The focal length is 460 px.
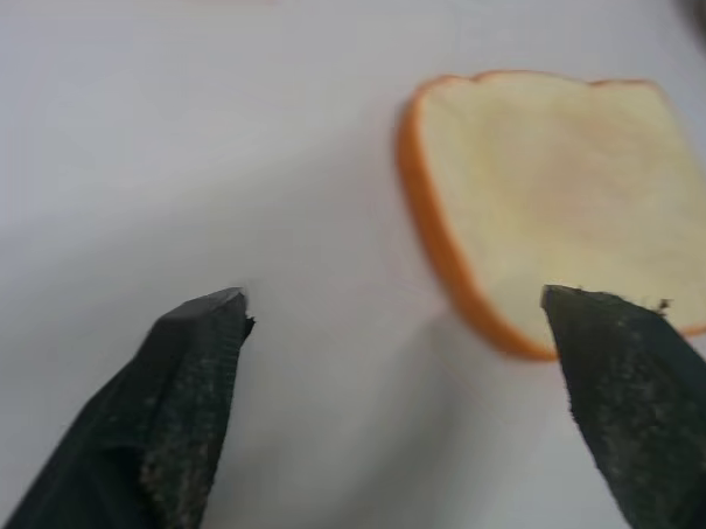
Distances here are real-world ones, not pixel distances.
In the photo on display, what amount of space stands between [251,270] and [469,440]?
0.225 ft

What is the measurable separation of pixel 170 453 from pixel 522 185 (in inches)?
4.95

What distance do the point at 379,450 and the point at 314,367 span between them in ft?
0.08

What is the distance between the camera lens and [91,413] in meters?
0.06

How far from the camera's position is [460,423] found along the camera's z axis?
0.12 metres

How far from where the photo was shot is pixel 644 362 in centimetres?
6.7

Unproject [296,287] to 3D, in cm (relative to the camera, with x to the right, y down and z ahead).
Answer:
(-1.4, 0.6, 11.6)

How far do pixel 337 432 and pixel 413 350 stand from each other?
0.097 ft

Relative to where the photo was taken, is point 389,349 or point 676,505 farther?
point 389,349

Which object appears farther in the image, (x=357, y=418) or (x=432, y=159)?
(x=432, y=159)

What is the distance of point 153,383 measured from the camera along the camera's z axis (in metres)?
0.06

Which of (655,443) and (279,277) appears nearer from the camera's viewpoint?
(655,443)

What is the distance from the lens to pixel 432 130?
143mm

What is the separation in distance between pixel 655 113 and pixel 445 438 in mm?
176

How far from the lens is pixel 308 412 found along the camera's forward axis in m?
0.10

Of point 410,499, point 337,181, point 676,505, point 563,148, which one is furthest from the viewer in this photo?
point 563,148

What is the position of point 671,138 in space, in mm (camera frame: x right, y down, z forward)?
(136, -54, 193)

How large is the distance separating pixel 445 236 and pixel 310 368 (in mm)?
53

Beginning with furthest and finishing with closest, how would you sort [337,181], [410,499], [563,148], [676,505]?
[563,148]
[337,181]
[410,499]
[676,505]

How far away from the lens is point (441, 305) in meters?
0.13

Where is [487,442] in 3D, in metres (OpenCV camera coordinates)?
(0.034, 0.045, 0.116)

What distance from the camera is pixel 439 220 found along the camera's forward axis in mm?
131

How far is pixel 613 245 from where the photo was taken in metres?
0.15
